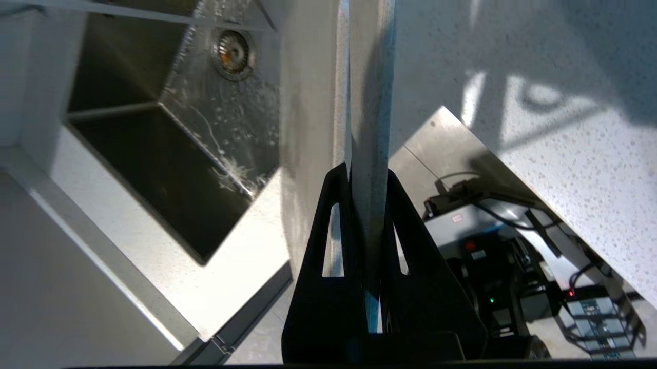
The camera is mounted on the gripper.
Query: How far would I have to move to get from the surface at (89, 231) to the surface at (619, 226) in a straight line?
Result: 899mm
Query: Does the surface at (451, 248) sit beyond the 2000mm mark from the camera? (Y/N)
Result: N
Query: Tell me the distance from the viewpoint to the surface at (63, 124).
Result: 668mm
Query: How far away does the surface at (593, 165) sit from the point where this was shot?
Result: 311mm
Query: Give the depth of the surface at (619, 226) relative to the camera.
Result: 318mm
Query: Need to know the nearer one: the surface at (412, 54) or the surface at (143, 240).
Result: the surface at (412, 54)
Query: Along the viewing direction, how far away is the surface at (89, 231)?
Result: 710mm
